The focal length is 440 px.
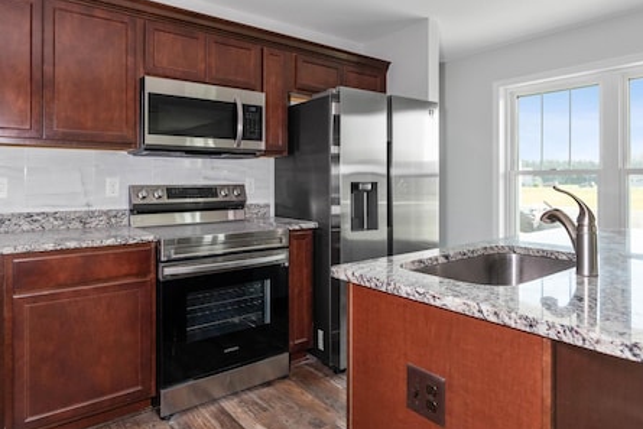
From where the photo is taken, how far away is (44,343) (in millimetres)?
2036

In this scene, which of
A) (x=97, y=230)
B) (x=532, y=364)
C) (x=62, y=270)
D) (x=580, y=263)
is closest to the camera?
(x=532, y=364)

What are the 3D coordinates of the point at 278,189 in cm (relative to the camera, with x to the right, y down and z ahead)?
(-32, -19, 333)

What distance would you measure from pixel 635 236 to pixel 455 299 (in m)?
1.58

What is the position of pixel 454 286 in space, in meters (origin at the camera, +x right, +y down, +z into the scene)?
(0.33, 0.18, 1.09)

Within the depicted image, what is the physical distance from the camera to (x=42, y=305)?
6.62 ft

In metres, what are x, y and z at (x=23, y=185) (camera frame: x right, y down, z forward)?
(-1.62, -0.16, 2.48)

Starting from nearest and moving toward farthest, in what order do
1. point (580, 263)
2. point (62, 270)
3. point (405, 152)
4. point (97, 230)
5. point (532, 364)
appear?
point (532, 364) → point (580, 263) → point (62, 270) → point (97, 230) → point (405, 152)

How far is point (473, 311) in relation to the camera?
959 mm

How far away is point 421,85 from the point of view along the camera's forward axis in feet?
11.2

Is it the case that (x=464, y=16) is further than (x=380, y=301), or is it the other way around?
(x=464, y=16)

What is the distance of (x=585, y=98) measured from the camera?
3502 millimetres

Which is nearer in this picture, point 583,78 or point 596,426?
point 596,426

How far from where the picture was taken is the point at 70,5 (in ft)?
7.51

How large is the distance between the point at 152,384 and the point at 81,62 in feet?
5.62

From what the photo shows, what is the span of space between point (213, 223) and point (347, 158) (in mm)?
1016

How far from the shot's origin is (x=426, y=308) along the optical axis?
3.62ft

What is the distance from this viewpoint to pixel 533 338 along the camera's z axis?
35.3 inches

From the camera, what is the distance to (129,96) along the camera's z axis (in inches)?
98.3

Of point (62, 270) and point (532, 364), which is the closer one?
point (532, 364)

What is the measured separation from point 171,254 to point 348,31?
2.36 m

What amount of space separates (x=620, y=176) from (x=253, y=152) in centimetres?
277

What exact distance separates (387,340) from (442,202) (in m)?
3.49
